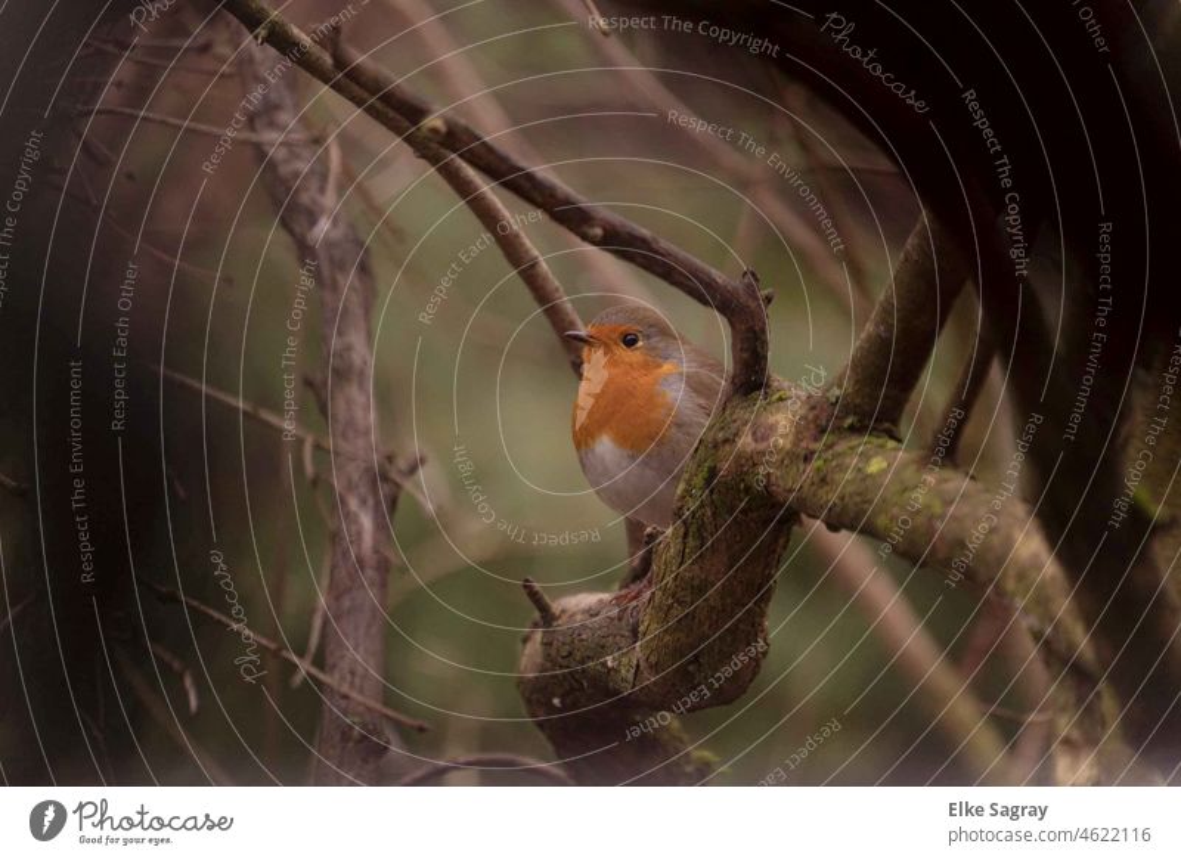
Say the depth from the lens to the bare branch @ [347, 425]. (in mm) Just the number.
927
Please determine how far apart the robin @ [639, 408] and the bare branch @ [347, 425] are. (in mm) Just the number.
154
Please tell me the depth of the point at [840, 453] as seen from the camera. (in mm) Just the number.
882
